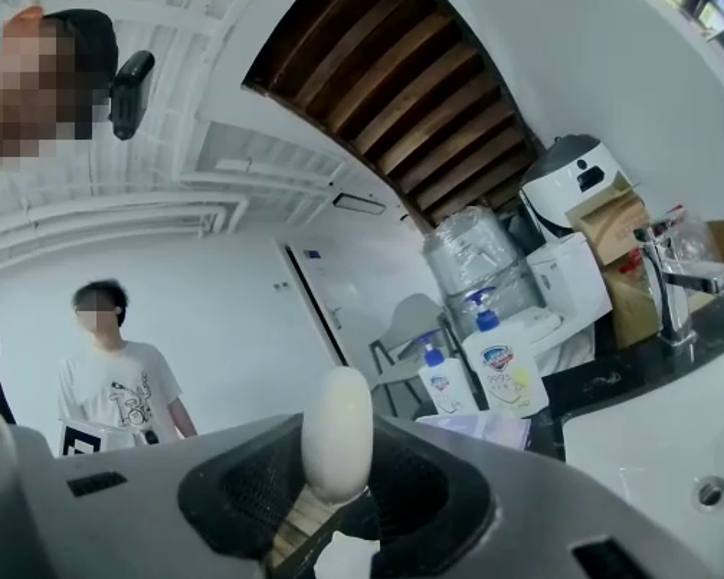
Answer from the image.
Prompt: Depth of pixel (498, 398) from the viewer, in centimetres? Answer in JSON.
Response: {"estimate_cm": 28.2}

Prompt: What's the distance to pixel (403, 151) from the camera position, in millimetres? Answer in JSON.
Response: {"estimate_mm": 1652}

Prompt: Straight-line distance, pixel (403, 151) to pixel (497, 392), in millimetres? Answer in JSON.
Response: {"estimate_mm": 1872}

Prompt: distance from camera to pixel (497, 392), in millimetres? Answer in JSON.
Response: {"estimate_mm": 284}

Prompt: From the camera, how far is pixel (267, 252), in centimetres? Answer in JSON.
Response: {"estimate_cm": 224.4}

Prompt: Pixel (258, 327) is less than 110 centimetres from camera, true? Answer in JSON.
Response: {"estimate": false}

